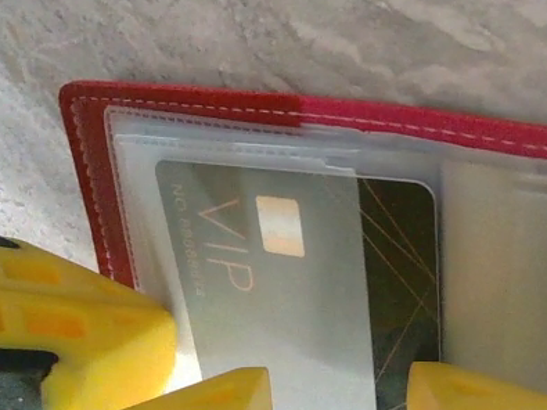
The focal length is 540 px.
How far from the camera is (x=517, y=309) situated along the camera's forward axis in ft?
0.255

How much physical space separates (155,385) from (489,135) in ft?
0.271

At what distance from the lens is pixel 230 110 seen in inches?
3.76

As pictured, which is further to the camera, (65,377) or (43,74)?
(43,74)

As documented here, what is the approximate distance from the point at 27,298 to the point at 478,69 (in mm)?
84

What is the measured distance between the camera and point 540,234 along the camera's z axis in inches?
2.80

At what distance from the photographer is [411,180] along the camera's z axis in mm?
80

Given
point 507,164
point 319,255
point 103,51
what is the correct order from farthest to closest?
1. point 103,51
2. point 319,255
3. point 507,164

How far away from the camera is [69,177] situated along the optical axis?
0.476 ft

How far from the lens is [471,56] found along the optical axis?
0.239 ft

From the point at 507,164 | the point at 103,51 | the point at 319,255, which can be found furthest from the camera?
the point at 103,51

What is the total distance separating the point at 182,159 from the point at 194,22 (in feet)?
0.084

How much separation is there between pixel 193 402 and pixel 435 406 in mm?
34

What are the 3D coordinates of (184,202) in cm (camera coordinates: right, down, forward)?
(-1.7, -0.1, 11.0)

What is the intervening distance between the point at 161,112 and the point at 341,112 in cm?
3.8

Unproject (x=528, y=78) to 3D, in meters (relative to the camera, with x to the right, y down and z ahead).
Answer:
(0.035, -0.017, 0.069)

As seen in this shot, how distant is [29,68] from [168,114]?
5.4 centimetres

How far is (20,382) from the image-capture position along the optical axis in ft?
0.270

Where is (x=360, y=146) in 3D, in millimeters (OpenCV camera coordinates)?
(14, -9, 83)

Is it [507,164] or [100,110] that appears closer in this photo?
[507,164]

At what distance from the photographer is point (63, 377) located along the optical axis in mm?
86

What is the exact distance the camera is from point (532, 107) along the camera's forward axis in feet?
0.231

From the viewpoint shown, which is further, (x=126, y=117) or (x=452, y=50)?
(x=126, y=117)
